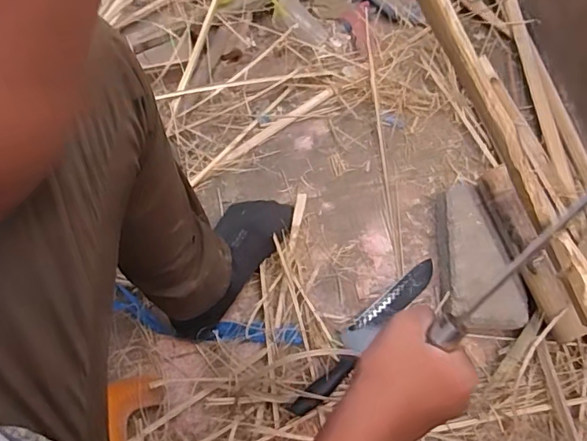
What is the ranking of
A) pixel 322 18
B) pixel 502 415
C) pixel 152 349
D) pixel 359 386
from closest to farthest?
pixel 359 386 → pixel 502 415 → pixel 152 349 → pixel 322 18

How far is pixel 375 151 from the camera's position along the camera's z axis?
0.816 metres

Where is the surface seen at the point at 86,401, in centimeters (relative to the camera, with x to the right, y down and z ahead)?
(-15.9, 13.9, 37.7)

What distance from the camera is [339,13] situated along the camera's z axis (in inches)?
35.59

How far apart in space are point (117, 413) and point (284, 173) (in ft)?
1.412

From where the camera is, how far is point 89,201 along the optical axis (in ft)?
1.164

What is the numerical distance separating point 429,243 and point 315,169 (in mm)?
218

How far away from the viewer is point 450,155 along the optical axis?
0.808 m

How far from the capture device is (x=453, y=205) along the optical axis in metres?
0.723

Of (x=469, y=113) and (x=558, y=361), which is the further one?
(x=469, y=113)

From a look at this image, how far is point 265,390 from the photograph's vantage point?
0.665 metres

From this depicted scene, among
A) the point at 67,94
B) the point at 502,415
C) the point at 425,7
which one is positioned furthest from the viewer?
the point at 502,415

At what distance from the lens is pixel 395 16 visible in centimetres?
87.8

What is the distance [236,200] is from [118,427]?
1.235ft

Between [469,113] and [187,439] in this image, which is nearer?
[187,439]

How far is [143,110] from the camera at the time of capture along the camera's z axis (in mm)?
379

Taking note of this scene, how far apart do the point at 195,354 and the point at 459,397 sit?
1.483 feet

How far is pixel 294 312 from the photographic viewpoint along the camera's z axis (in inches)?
27.66

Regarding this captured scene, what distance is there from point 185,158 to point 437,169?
41.0 cm

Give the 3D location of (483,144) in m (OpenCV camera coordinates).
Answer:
(0.311, -0.123, 0.801)

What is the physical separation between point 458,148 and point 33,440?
2.314 ft

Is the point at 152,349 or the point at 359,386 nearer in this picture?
the point at 359,386

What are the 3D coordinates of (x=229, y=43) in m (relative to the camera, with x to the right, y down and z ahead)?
(-0.112, -0.310, 0.882)
